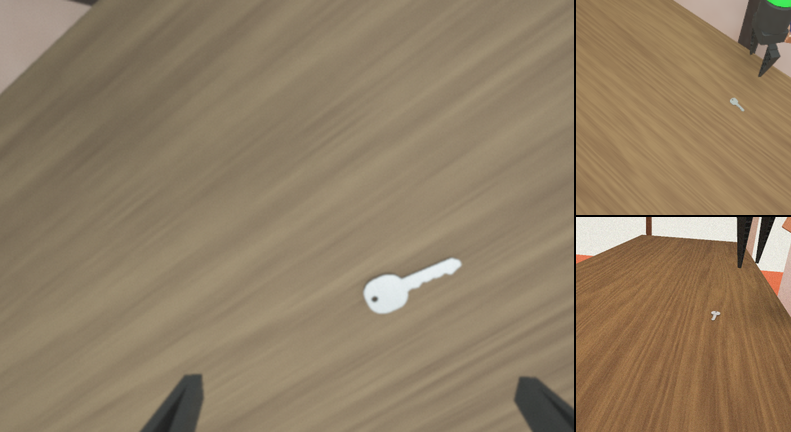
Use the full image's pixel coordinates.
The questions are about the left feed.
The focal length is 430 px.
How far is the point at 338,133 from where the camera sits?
0.194 meters

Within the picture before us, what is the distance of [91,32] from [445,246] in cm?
18.8

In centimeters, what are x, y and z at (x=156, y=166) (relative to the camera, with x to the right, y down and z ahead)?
(-6.1, -2.3, 20.2)

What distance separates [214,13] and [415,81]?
3.51 inches

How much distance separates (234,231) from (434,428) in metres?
0.171

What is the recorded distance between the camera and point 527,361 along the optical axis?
0.233m

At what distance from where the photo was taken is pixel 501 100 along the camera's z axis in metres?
0.187

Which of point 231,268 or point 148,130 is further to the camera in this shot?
point 231,268

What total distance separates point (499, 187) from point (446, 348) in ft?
0.306

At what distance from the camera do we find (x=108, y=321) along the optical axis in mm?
232

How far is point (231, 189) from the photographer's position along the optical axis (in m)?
0.205

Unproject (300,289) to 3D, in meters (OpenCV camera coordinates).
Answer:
(0.007, 0.039, 0.222)

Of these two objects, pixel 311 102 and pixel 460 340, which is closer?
pixel 311 102

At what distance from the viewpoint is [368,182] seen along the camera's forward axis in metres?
0.201

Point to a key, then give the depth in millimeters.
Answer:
(397,286), 215 millimeters

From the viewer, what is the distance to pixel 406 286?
21.6 cm

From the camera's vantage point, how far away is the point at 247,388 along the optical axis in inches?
9.65

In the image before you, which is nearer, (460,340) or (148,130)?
(148,130)
